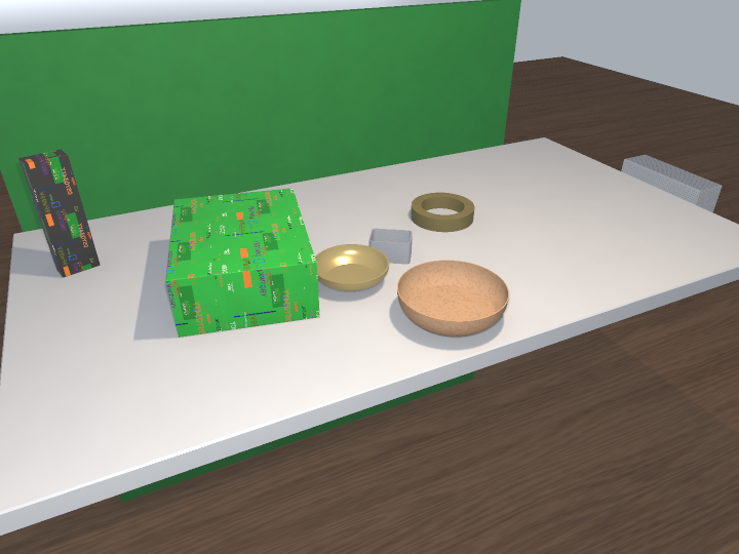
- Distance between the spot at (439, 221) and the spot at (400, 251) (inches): 5.0 inches
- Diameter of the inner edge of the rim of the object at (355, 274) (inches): 4.2 inches
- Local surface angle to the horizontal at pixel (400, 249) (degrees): 90 deg
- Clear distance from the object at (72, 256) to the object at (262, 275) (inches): 4.9 inches
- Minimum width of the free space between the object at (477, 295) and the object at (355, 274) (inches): 1.3 inches
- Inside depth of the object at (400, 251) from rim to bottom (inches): 1.4 inches
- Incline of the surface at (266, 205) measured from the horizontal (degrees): 0 deg
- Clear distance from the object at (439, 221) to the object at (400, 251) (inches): 3.1 inches
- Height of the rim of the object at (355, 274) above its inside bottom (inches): 0.9 inches
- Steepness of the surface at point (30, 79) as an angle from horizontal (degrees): 90 deg
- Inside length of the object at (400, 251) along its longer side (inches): 2.4 inches
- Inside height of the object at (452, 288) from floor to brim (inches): 1.3 inches
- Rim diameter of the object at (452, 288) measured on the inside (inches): 5.6 inches
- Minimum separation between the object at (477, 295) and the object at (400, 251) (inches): 2.7 inches
